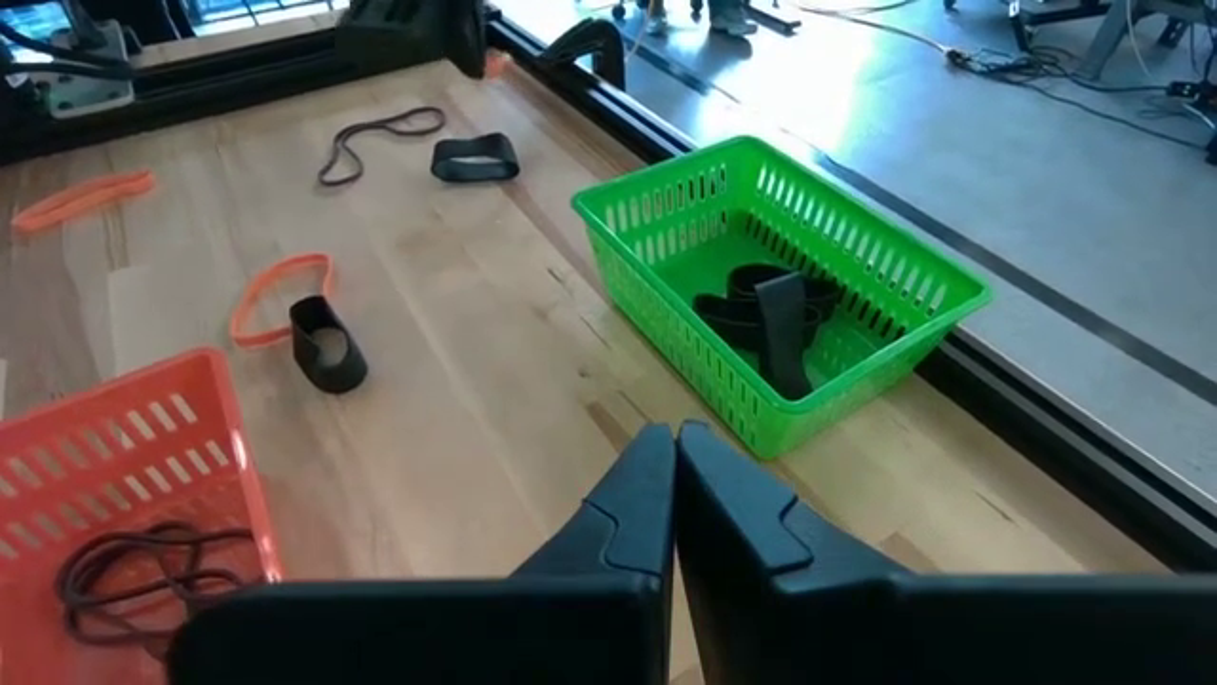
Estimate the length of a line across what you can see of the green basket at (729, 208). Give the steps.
True size ≈ 11.4 cm
Edges: (665, 355), (841, 192)
Size in the image = √((841 − 665)² + (355 − 192)²) = 240 px
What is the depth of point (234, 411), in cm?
20.4
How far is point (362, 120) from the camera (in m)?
0.466
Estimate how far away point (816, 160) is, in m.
2.056
